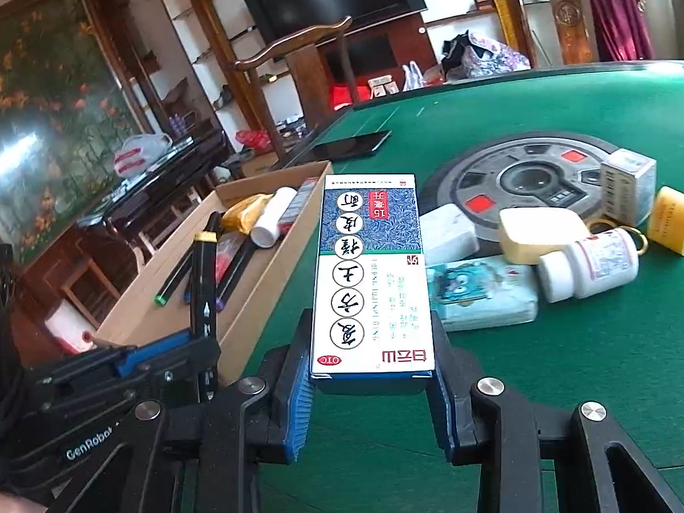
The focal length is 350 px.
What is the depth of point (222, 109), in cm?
285.8
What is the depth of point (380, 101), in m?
0.744
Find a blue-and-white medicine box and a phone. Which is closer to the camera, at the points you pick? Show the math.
Blue-and-white medicine box: at (372, 275), depth ≈ 10.3 cm
Phone: at (352, 144), depth ≈ 55.1 cm
Compare the depths: 10.3 < 55.1
Closer: blue-and-white medicine box
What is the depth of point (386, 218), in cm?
11.4
